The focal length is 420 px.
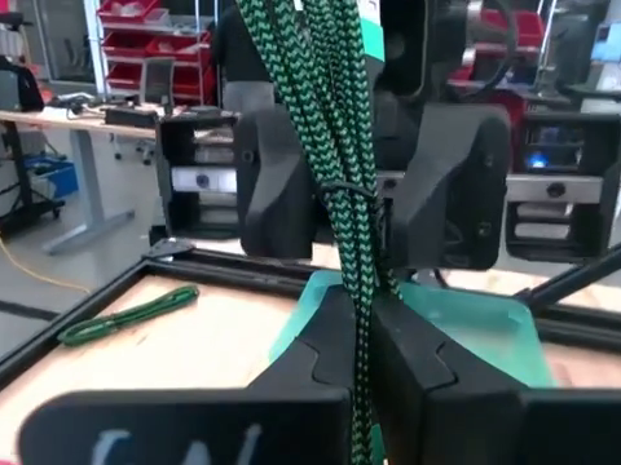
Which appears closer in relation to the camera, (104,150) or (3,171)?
(3,171)

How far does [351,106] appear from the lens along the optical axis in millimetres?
99

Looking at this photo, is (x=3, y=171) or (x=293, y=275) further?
(x=3, y=171)

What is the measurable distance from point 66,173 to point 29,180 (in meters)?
0.37

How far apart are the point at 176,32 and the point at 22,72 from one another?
93.33 inches

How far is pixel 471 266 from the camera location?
15.6 centimetres

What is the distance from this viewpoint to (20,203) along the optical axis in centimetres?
273.0

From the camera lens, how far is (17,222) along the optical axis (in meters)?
2.73

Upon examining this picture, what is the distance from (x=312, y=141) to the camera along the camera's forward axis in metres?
0.10

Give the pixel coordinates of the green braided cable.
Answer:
[340,154]

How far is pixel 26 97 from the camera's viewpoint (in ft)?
7.33

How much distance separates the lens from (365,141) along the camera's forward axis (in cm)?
10.0

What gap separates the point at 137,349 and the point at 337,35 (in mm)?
469

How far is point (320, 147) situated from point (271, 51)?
0.02 metres

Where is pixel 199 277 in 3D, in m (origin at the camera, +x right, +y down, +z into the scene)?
(-0.161, 0.065, 0.617)

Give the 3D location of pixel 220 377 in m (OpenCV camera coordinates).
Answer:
(-0.094, 0.154, 0.443)

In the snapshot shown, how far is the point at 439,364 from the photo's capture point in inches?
2.57

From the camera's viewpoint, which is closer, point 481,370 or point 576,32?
point 481,370
